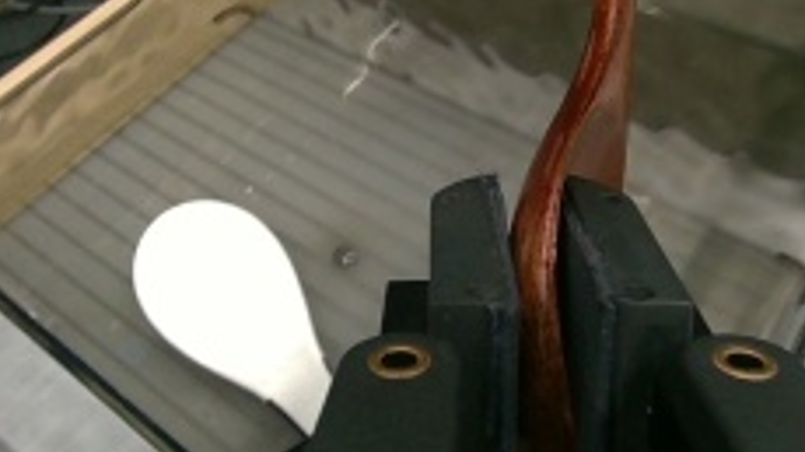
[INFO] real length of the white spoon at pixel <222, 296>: 66 millimetres
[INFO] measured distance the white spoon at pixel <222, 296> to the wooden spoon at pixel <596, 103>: 154 millimetres
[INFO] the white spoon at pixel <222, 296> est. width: 41 millimetres
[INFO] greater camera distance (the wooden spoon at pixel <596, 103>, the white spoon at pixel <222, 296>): the white spoon
